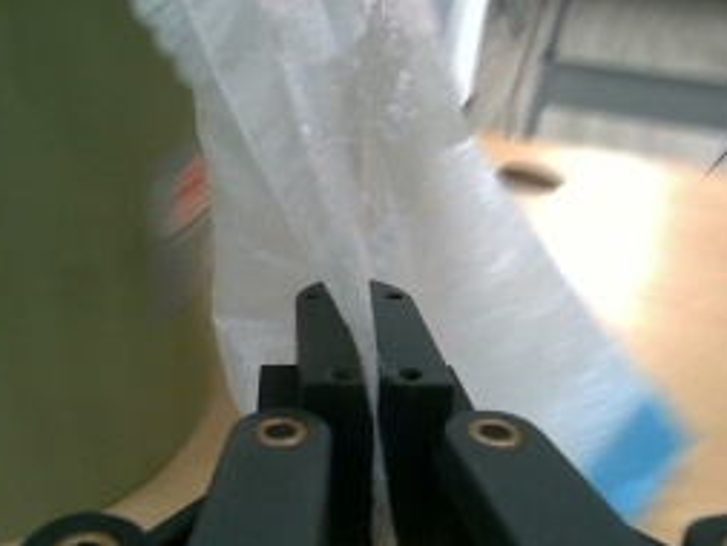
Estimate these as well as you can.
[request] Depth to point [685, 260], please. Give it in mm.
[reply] 398 mm
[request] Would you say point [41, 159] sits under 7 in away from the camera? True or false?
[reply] true
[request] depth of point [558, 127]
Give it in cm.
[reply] 249.0 cm
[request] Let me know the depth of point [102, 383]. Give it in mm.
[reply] 179 mm
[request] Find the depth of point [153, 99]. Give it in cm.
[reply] 15.0 cm
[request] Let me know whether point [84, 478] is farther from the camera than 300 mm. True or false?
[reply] false
